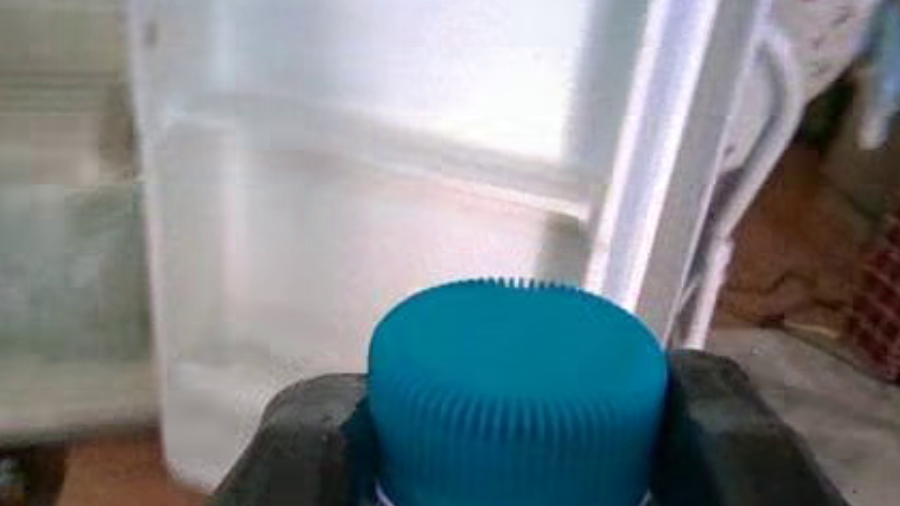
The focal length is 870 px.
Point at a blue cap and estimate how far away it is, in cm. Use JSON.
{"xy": [515, 393], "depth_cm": 7.8}
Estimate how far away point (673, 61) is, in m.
0.466
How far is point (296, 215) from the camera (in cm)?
68.0
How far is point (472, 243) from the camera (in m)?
0.638
